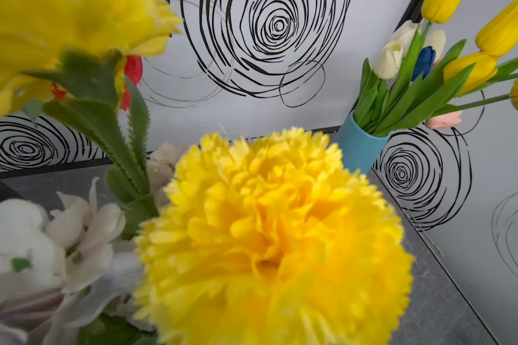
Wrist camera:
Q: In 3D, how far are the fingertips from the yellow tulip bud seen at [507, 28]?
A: around 329 mm
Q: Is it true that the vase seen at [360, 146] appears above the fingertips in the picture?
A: yes
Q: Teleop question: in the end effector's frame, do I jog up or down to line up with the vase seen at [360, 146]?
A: down
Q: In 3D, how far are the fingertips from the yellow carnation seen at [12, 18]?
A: around 116 mm
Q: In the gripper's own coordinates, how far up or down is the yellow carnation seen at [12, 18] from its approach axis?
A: up: 96 mm
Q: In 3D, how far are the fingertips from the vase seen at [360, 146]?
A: around 327 mm
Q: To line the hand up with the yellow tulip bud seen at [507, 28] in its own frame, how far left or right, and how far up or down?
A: right: 224 mm / up: 113 mm
